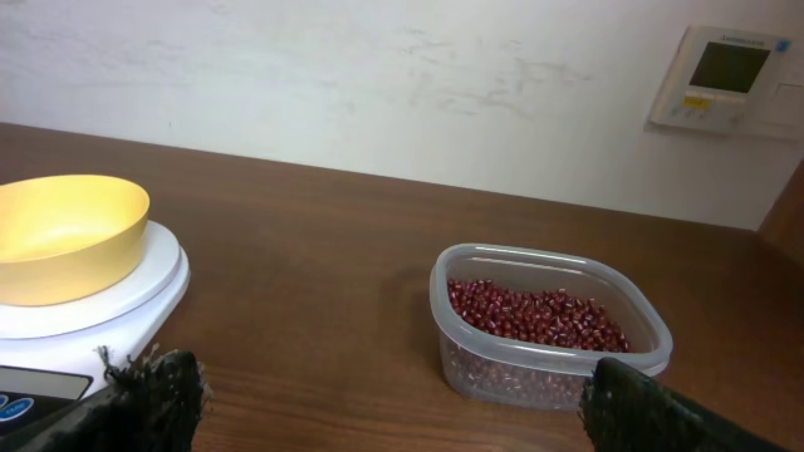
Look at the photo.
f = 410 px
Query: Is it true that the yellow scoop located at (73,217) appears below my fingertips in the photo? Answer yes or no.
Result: No.
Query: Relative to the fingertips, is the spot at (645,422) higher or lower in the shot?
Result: In the shot, the spot at (645,422) appears lower than the fingertips.
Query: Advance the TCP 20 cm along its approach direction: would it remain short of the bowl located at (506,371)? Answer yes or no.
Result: No.
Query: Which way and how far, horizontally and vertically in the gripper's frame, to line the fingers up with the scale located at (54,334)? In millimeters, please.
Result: It's 221 mm to the left and 100 mm down in the gripper's frame.
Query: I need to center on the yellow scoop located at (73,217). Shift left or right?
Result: Looks like left.
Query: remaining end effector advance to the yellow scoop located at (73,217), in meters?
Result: 0.23 m along the approach axis.
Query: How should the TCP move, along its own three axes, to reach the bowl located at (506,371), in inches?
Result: The TCP reaches the bowl located at (506,371) after a tool-frame translation of 3 in to the right, 5 in down and 5 in forward.
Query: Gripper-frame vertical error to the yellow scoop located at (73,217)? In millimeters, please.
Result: Shift 59 mm down.
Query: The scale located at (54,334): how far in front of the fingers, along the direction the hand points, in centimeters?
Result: Still 13 cm.
